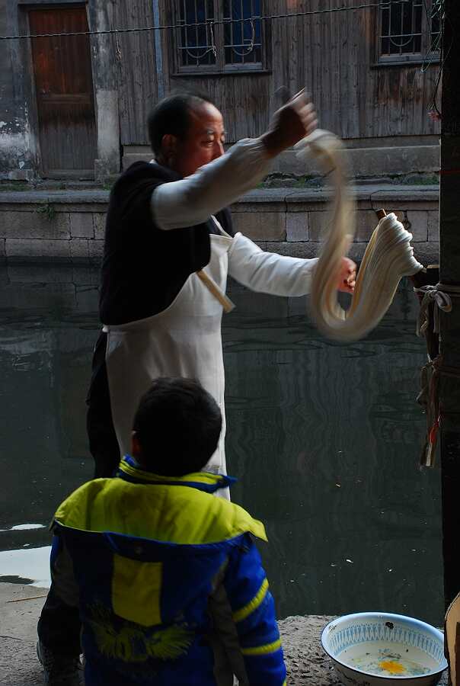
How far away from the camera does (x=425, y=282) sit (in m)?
2.24

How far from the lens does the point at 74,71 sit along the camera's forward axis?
13.0m

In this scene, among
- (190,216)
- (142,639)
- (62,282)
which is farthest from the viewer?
(62,282)

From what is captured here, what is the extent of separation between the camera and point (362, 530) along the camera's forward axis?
3.96m

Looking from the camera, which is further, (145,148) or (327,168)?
(145,148)

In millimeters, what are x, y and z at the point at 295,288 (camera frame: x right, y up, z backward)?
(195, 161, -2443)

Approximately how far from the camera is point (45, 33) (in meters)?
13.0

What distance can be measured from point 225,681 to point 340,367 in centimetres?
522

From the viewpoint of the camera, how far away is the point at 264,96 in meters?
12.0

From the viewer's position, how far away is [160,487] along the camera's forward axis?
5.19 ft

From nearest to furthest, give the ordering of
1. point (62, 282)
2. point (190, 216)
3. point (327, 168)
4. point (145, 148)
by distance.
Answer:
point (190, 216) → point (327, 168) → point (62, 282) → point (145, 148)

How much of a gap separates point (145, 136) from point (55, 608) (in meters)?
11.0

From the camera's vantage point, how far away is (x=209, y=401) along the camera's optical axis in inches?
63.6

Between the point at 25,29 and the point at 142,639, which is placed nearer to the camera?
the point at 142,639

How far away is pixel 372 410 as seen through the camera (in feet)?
18.7

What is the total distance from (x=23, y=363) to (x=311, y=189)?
5500mm

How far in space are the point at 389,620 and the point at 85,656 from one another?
101 cm

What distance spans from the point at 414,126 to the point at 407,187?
3.58 feet

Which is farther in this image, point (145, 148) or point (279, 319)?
point (145, 148)

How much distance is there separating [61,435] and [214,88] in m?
8.00

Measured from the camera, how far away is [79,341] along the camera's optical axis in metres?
8.02

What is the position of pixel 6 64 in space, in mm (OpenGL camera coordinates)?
(-3496, 4354, -12922)

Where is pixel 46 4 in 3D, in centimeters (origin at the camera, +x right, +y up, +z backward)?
(-281, 520, -1268)
